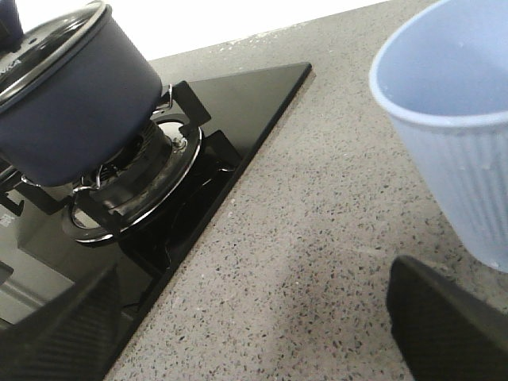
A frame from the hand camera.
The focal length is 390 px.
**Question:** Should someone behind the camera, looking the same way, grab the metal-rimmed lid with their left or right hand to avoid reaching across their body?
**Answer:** left

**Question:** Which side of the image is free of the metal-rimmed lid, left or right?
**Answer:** right

